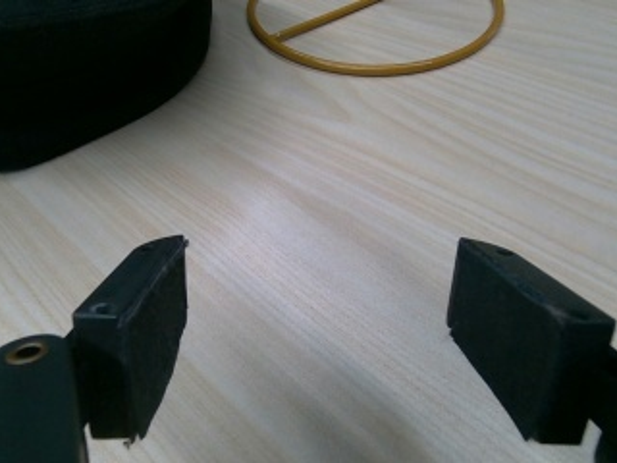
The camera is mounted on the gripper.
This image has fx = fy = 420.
Tell me the distance from the viewpoint to the spot at pixel x=330, y=112. Use centimetres. Roughly is fine. Spell it out. twenty-one centimetres
Verify: the spot at pixel x=506, y=377 has smaller depth from the camera than the spot at pixel x=452, y=66. yep
Tell me the distance from the camera to the spot at pixel x=64, y=174. Use centimetres. Roughly is fine. Spell it out. nineteen centimetres
Where along the depth axis is the spot at pixel x=132, y=130, counting from the camera in centimetres? Roughly is fine. Spell it out. twenty-one centimetres
Tell me the distance from the viewpoint to the spot at pixel x=91, y=136. Use centimetres. Roughly is fine. Spell it out. twenty centimetres
Please give distance of the spot at pixel x=132, y=130 from the spot at pixel x=452, y=66. Use centimetres. Roughly is fine. Spell it out. seventeen centimetres
How far does the spot at pixel x=556, y=70 lie from the point of view of this shot in centimetres? Roughly is fine. Spell it out. twenty-three centimetres
For the log: distance between the spot at pixel x=556, y=70 and the spot at pixel x=330, y=112 in centimetres? Roughly is fine. Spell it out. twelve centimetres
